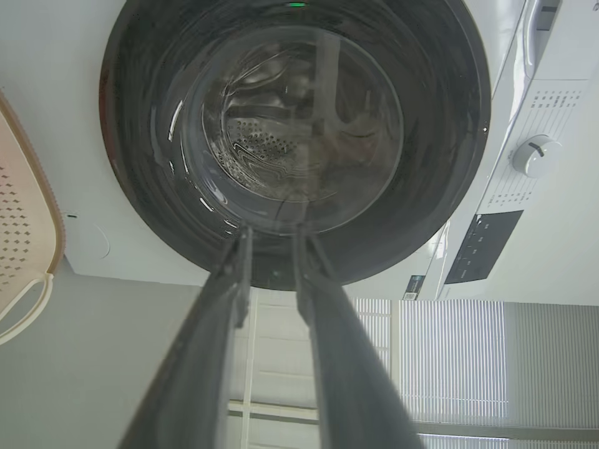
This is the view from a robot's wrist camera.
Depth estimate for the spot at pixel (205, 173), please.
[A] 48.3 cm
[B] 69.9 cm
Answer: A
Between the spot at pixel (9, 398) and the spot at pixel (205, 173), what's the distance?
[A] 36.4 cm
[B] 55.6 cm
Answer: B
Hey, which is nearer the camera, the spot at pixel (475, 30) or the spot at pixel (557, 183)?
[A] the spot at pixel (557, 183)
[B] the spot at pixel (475, 30)
Answer: B
Is the spot at pixel (9, 398) out past 30 cm from the camera?
[A] No
[B] Yes
Answer: B
From the camera, how far is the spot at pixel (17, 149)?
[A] 8.6 cm
[B] 4.2 cm
[C] 36.0 cm
[D] 17.6 cm
Answer: C
How far into the scene is the spot at pixel (421, 279), counting from the camera?
[A] 24.5 cm
[B] 57.5 cm
[C] 88.1 cm
[D] 37.5 cm
Answer: B
